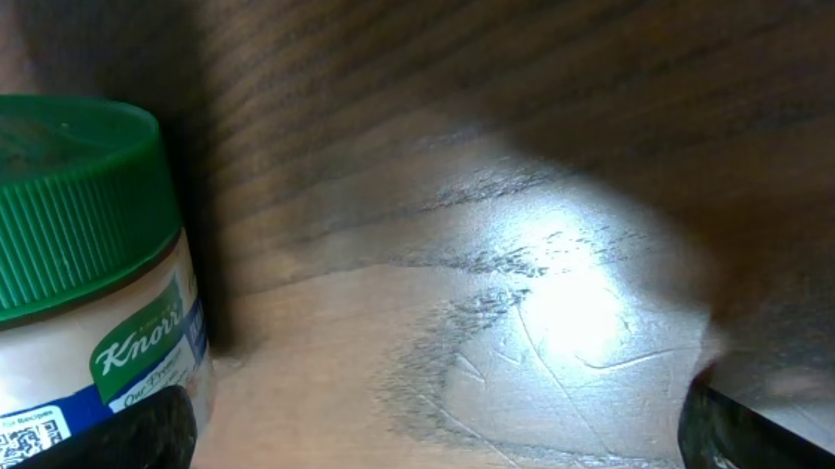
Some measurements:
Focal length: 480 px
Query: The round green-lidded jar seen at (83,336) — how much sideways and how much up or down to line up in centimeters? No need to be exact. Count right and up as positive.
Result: (-6, 2)
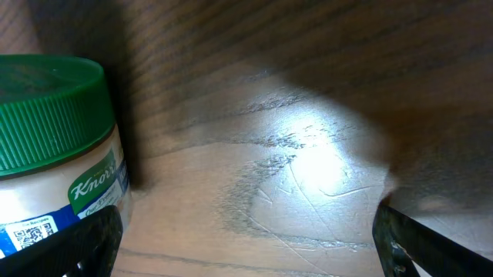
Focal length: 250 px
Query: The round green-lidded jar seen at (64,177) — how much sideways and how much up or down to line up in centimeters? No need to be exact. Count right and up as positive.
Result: (-6, 2)
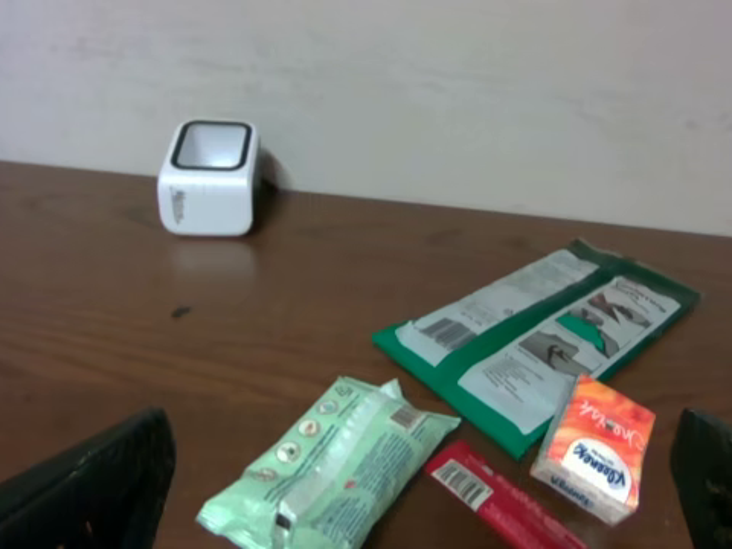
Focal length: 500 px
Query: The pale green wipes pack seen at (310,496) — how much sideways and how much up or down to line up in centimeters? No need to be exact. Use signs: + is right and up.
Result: (-5, -13)
